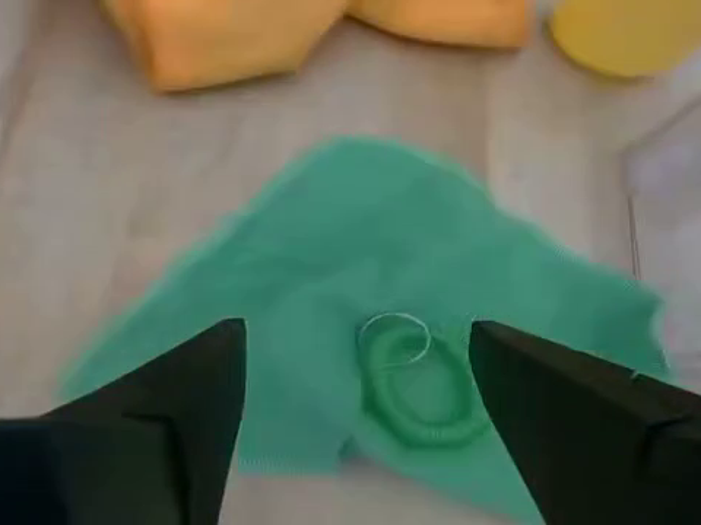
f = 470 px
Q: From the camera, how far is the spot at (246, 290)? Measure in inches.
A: 7.3 in
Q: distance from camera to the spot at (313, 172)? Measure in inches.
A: 8.2 in
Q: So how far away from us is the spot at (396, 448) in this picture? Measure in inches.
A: 7.1 in
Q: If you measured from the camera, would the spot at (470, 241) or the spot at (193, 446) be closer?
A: the spot at (193, 446)
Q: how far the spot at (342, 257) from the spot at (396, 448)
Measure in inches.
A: 2.9 in
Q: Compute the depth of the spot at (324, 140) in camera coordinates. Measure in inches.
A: 8.4 in
